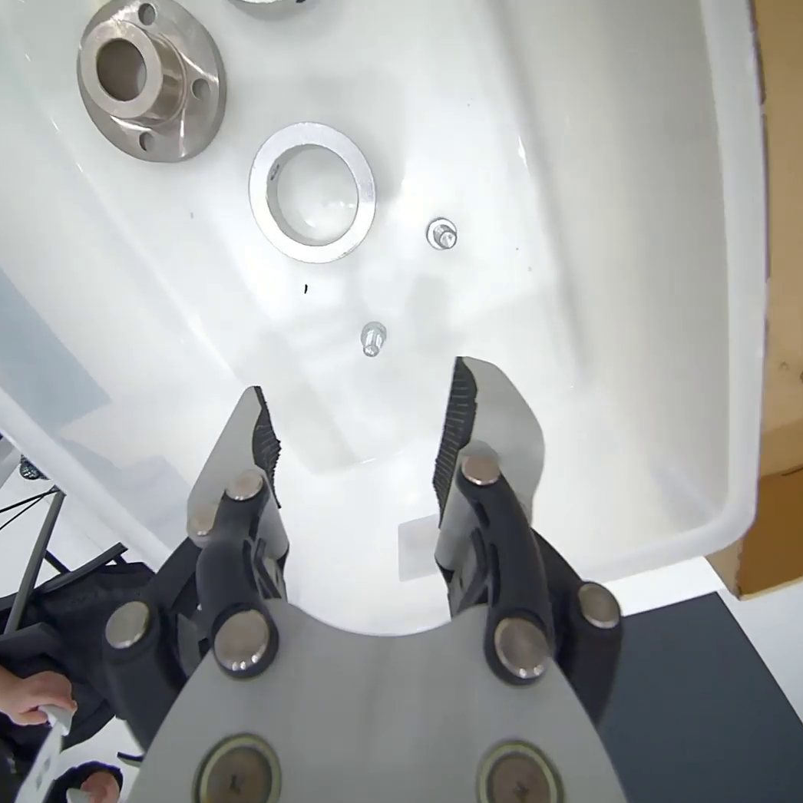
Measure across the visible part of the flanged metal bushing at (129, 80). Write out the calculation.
Actual size: about 4.8 cm
Endpoints: (78, 80), (223, 80)
Size in pixels = 223 - 78 = 145 px
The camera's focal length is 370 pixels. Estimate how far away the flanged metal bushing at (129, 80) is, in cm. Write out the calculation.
Distance = focal length * actual size / size in pixels = 370 * 4.8 / 145 = 12.2 cm
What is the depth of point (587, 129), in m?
0.139
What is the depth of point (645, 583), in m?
0.286
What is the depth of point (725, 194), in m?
0.069
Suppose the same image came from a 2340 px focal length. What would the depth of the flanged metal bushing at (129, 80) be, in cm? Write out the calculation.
Distance = focal length * actual size / size in pixels = 2340 * 4.8 / 145 = 77.5 cm
